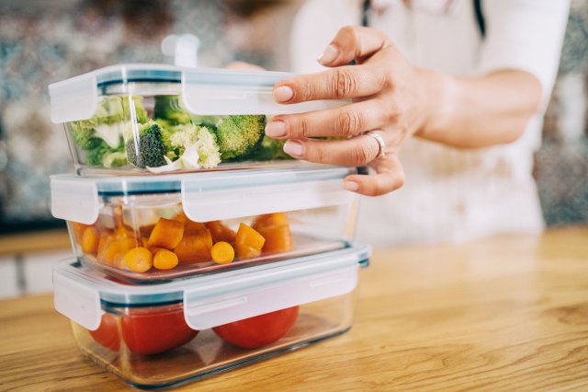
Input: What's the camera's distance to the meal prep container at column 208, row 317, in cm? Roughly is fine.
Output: 47 cm.
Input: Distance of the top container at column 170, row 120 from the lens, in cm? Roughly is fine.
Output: Approximately 46 cm.
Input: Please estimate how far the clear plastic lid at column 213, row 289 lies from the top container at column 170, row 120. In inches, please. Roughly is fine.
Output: ~4 in
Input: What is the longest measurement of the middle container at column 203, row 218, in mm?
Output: Looks like 183 mm.
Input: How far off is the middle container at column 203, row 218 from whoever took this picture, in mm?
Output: Close to 468 mm.
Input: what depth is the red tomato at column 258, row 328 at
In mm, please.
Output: Looks like 497 mm.
